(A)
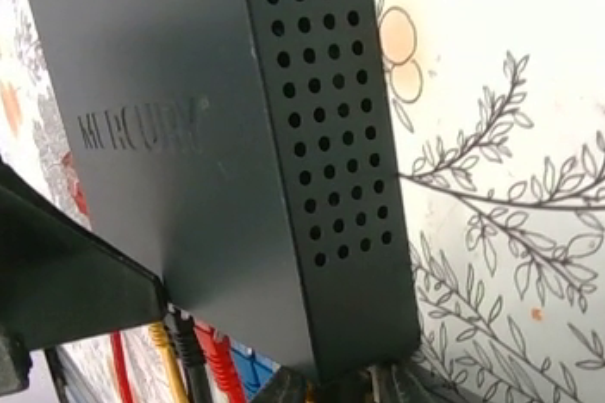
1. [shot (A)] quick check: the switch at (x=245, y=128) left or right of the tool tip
left
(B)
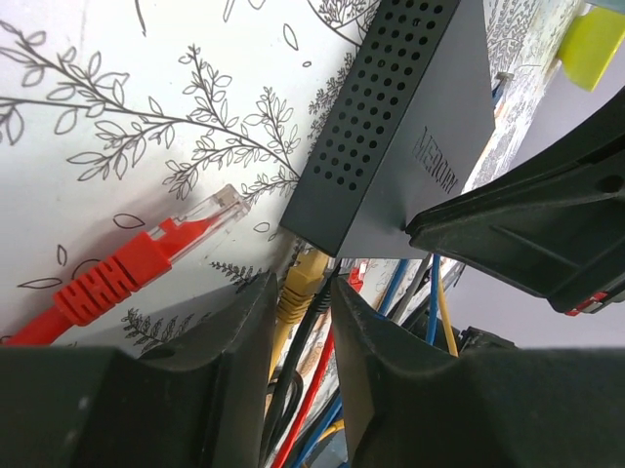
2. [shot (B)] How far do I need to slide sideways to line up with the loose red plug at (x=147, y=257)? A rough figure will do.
left by 3 centimeters
